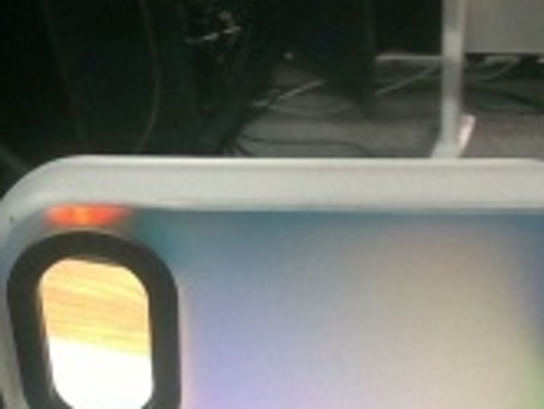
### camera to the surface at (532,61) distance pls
6.9 feet

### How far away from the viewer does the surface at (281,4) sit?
6.8 feet

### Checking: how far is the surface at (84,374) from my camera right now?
1.4 feet

